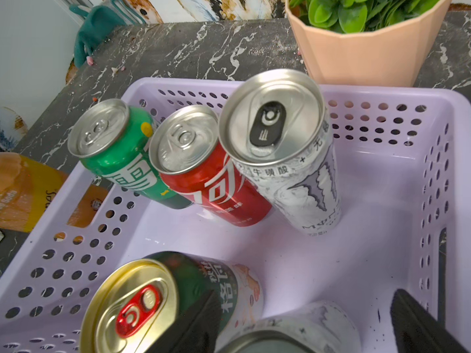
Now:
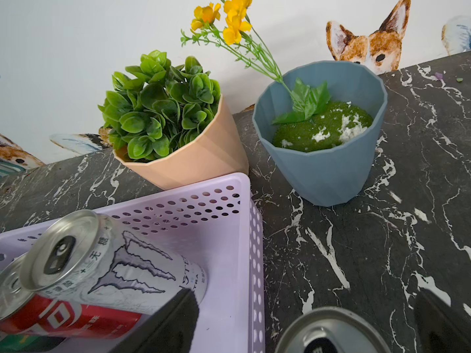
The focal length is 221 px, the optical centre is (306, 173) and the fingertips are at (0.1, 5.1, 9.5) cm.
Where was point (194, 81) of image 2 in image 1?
out of view
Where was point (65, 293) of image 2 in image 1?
[272, 180]
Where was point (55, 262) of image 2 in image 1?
[265, 133]
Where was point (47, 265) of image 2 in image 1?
[253, 132]
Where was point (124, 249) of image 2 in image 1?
[331, 147]
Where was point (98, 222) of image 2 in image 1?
[314, 98]
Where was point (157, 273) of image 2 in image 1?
[333, 189]
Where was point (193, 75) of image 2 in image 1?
out of view
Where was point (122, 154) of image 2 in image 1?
[299, 15]
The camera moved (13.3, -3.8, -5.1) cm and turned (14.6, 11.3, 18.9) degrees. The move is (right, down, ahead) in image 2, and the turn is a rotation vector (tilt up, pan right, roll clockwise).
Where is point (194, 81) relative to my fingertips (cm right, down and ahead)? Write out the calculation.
Same point in image 1: out of view, so can't triangulate
Depth by eye: about 25.0 cm
Right of the camera: about -12.6 cm
Down from the camera: about -9.7 cm
Offset = (right, down, depth) - fingertips = (-12.6, -9.7, 25.0) - (0.1, 5.1, 9.5) = (-12.7, -14.8, 15.5) cm
If I closed now, would that point be between the fingertips? no
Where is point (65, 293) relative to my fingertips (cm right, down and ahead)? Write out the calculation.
Same point in image 1: (272, 180)
Lens distortion: small
Without the rotation = (272, 180) rotated by (-14.6, -11.3, -18.9) degrees = (238, 259)
Disparity in x = 238 - 65 = 173 px
Pixels from centre = 238 - 306 = -68 px
Depth = (focal length * move right - pixels from centre * move ahead) / disparity = (221 * 13.3 - (-68) * (-5.1)) / 173 = (2939.3 - 346.8) / 173 = 2592.5 / 173 = 15.0 cm
Right of the camera: about -16.3 cm
Down from the camera: about 7.6 cm
Offset = (right, down, depth) - fingertips = (-16.3, 7.6, 15.0) - (0.1, 5.1, 9.5) = (-16.4, 2.5, 5.5) cm
If I closed now, would that point be between the fingertips? no
